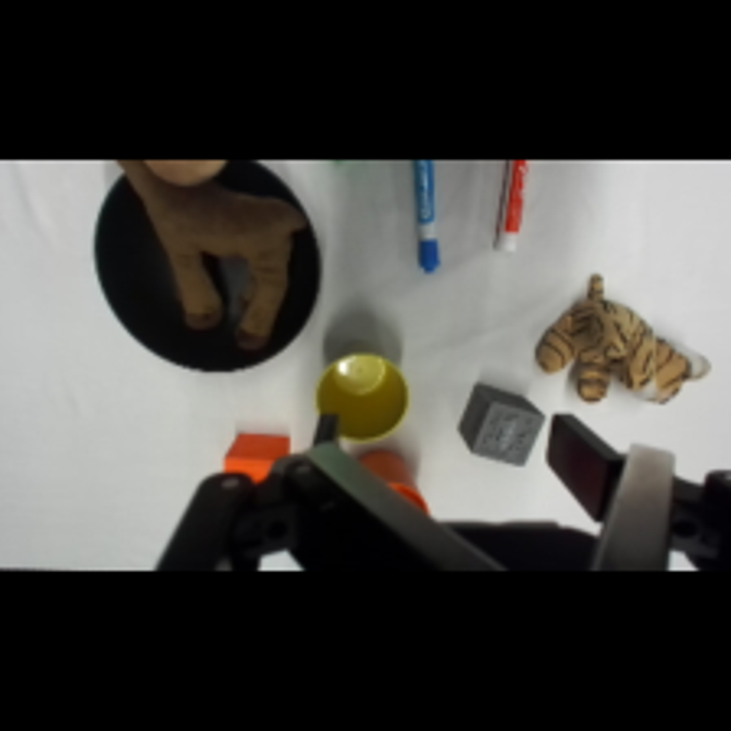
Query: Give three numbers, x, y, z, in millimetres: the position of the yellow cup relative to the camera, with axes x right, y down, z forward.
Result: -3, 27, 409
